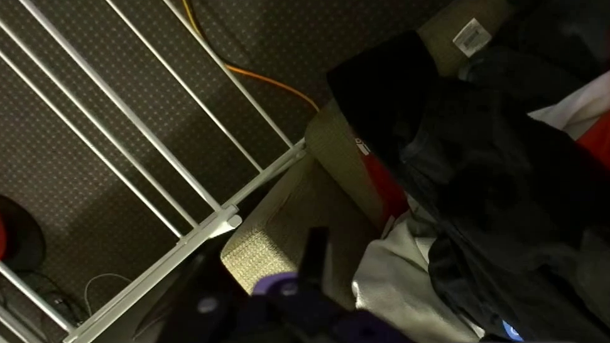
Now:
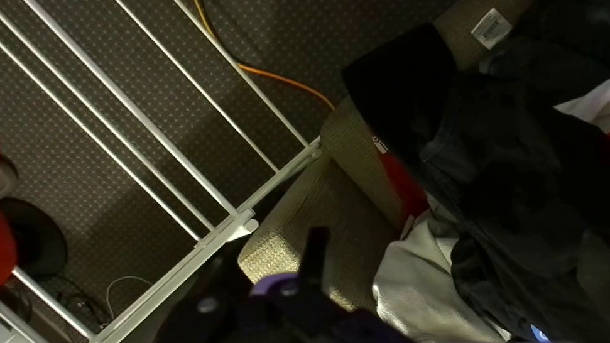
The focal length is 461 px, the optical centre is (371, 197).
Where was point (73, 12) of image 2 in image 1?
[58, 8]
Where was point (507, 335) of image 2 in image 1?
[480, 332]
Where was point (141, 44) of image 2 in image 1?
[128, 42]
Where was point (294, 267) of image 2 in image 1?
[277, 264]
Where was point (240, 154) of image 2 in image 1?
[224, 154]
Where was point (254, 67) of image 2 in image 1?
[240, 68]
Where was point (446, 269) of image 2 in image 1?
[424, 267]
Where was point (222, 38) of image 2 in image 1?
[210, 38]
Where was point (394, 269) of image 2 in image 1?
[373, 267]
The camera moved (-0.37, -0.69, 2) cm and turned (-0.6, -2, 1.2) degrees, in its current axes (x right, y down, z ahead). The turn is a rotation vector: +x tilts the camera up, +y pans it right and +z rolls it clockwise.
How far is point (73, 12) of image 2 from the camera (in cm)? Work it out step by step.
Same point in image 1: (58, 8)
Lens distortion: small
Without the rotation = (58, 8) rotated by (0.6, 2, -1.2) degrees = (76, 13)
Shift in x = 76 - 73 = 3 px, too small to triangulate
Depth by eye: about 120.4 cm
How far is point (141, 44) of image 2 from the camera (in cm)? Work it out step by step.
Same point in image 1: (128, 42)
Lens distortion: small
Without the rotation = (128, 42) rotated by (0.6, 2, -1.2) degrees = (144, 44)
Shift in x = 144 - 141 = 3 px, too small to triangulate
Depth by eye: about 121.6 cm
